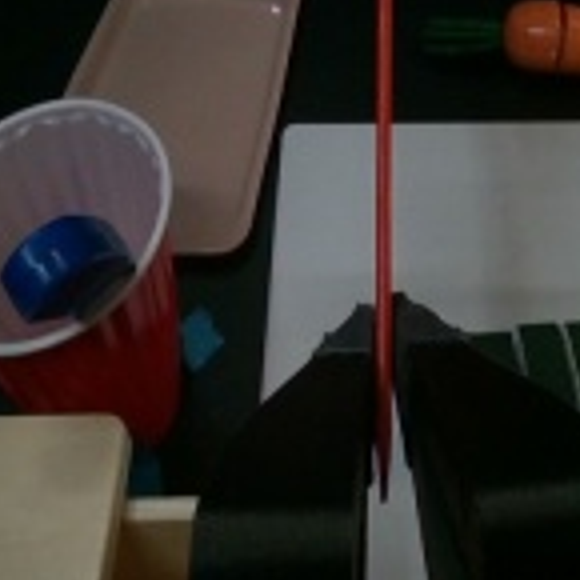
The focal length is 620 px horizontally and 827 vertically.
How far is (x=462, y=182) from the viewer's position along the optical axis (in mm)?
348

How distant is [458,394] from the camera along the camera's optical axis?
0.092 meters

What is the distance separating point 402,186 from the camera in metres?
0.351

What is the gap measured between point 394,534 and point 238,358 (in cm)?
9.9

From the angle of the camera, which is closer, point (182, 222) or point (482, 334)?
point (482, 334)

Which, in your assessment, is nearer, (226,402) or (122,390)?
(122,390)

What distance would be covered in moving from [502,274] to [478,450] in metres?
0.253

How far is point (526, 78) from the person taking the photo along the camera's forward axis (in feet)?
1.273

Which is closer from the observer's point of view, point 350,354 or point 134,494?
point 350,354

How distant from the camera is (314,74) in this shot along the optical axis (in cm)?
40.5

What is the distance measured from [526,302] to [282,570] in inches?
10.43

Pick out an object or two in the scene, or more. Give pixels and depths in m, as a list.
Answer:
- pink plate [194,70]: 0.417 m

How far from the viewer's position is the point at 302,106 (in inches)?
15.42

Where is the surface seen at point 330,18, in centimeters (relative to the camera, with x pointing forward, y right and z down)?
(43.3, 2.9, -14.6)

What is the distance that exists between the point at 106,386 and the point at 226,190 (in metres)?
0.134

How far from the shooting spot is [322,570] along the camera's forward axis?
0.237ft

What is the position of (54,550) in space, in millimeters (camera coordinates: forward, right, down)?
(207, -74, 61)

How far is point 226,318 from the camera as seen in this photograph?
322 mm
